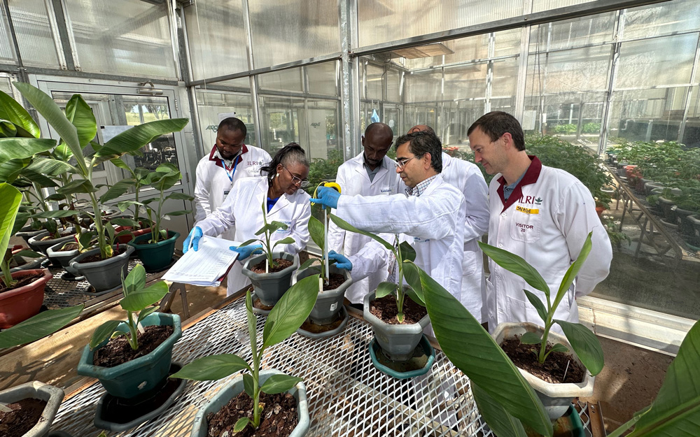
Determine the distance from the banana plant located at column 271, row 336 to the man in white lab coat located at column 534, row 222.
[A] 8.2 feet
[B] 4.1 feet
B
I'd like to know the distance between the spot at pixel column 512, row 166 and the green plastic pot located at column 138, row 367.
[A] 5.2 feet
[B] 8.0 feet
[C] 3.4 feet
A
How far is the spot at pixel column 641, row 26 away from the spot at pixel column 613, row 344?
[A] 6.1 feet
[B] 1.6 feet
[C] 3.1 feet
A
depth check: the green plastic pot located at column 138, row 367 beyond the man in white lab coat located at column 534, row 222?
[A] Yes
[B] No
B
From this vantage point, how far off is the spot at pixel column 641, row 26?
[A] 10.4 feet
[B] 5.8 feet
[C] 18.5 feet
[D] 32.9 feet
B
